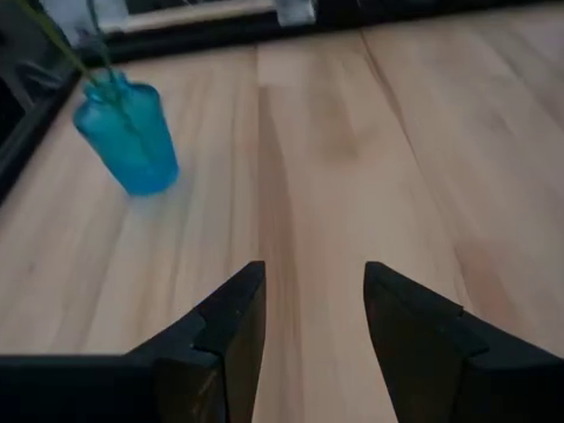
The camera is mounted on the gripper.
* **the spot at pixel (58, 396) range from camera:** 35 mm
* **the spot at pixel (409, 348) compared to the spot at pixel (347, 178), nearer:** The spot at pixel (409, 348)
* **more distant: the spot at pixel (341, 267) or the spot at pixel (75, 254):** The spot at pixel (75, 254)
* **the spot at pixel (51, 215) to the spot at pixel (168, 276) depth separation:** 63 mm
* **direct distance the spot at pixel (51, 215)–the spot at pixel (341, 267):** 261 mm
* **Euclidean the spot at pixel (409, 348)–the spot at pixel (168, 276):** 229 mm
